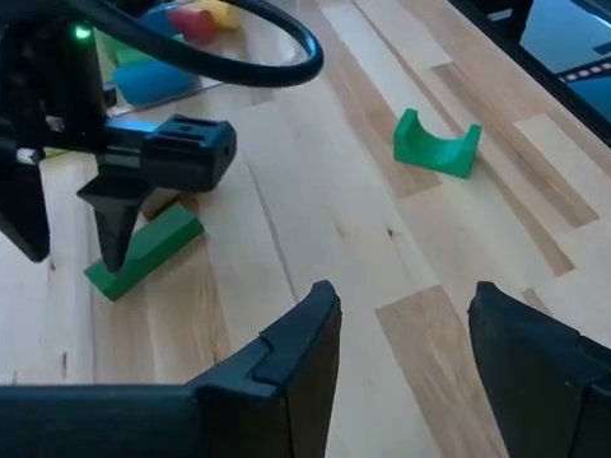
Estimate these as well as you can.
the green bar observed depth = 266 millimetres
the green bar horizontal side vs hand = left
